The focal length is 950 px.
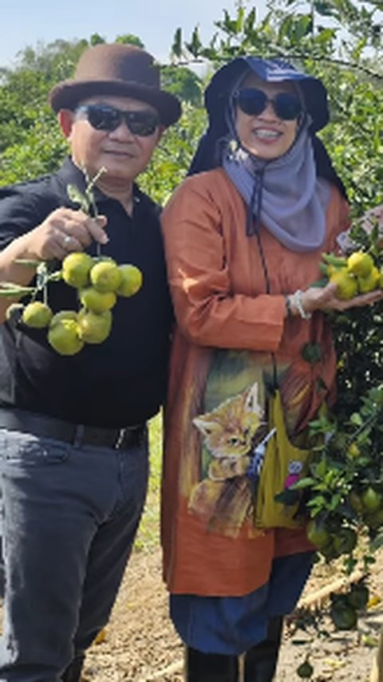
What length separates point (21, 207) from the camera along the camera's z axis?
2031 millimetres

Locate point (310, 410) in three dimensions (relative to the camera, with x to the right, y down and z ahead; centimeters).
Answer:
(28, 16, 223)

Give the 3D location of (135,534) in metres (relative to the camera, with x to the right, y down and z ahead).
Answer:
(-0.14, 0.49, 2.40)

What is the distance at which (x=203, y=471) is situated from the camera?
2191 millimetres

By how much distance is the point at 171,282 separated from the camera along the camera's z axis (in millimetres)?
2123

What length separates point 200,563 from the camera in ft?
7.32

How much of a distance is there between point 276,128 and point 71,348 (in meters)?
0.81

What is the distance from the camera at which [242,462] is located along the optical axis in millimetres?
2180

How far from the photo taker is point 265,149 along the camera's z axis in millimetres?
2139

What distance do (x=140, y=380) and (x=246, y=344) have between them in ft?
0.85

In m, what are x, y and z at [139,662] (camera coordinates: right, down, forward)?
(-0.17, 1.05, 3.08)

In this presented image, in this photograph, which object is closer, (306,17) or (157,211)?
(306,17)

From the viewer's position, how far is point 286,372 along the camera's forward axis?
2191 mm

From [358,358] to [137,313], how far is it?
0.55 metres

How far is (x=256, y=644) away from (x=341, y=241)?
1.04 metres

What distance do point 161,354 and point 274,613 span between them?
0.75 metres

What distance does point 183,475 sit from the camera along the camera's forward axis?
2211 mm

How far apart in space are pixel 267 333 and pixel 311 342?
0.19 metres

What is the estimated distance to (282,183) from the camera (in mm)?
2168
